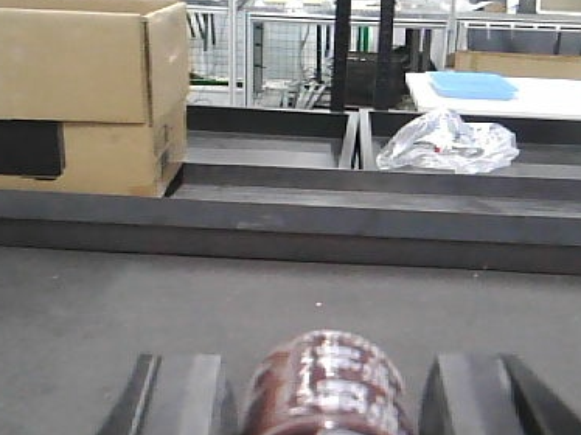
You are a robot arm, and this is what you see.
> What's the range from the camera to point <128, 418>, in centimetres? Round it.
Roughly 10 centimetres.
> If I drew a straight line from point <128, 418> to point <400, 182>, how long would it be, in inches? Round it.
~43 inches
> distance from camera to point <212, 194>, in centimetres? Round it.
It's about 112 centimetres away.
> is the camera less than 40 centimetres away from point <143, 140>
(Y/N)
N.
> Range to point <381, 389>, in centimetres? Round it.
About 12 centimetres from the camera.
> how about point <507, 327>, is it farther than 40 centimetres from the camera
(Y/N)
Y.
